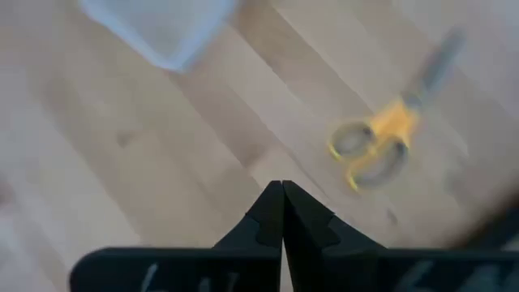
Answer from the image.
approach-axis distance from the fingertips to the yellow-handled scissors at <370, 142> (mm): 163
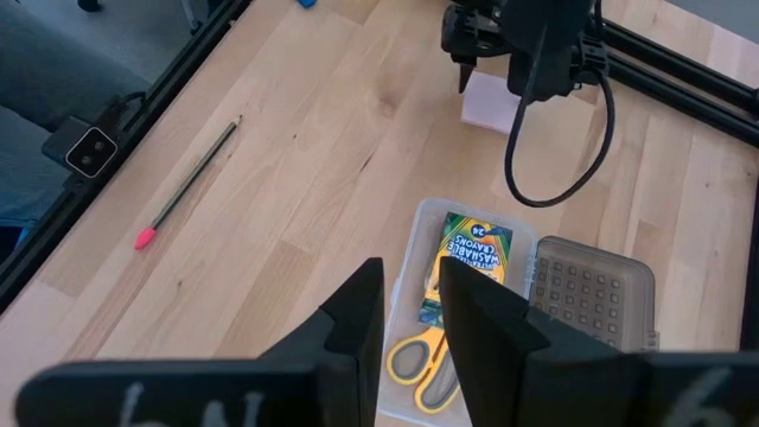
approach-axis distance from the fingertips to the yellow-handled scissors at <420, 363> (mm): 217
